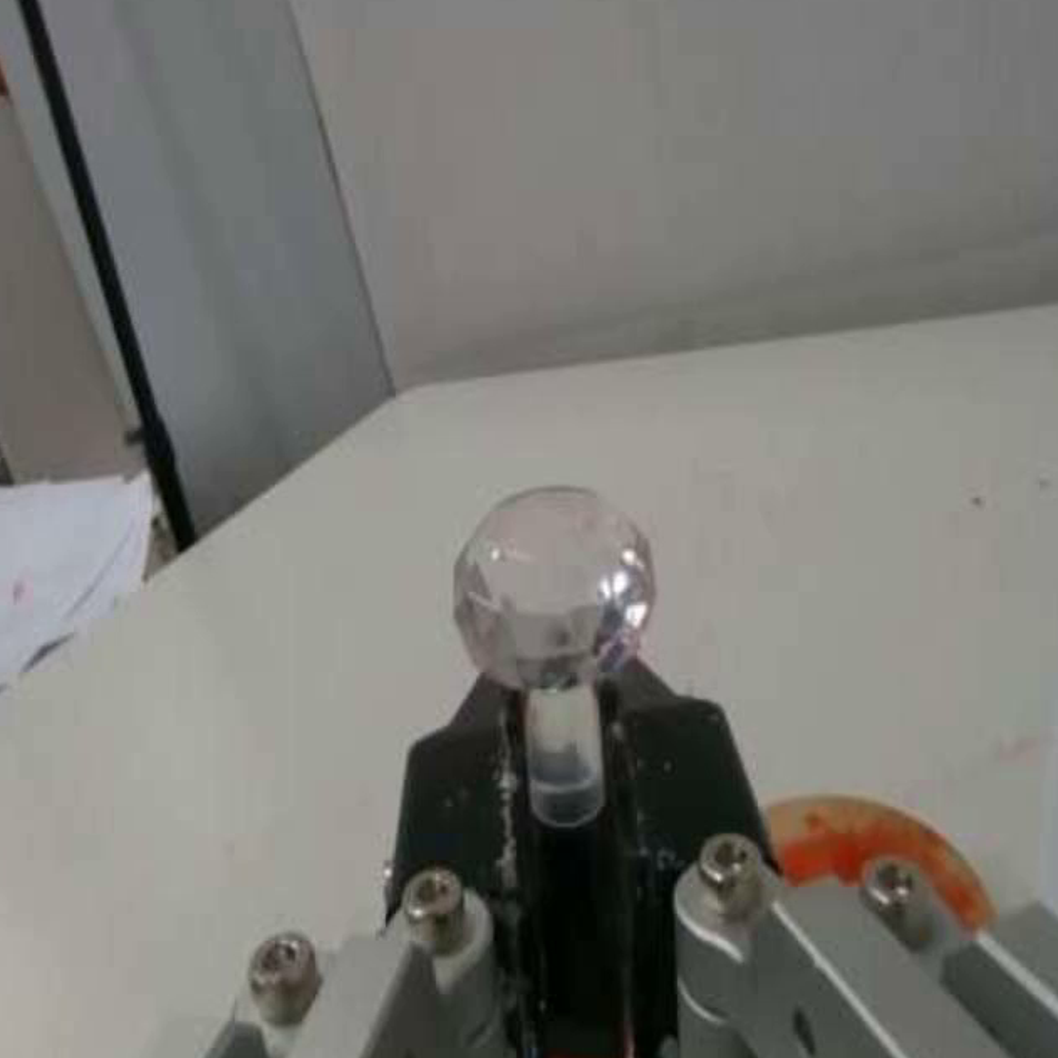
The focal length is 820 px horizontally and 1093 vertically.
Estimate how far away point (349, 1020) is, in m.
0.072
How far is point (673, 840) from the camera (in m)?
0.094
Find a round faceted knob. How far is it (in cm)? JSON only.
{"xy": [552, 572], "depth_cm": 10.3}
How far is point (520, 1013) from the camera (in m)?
0.095
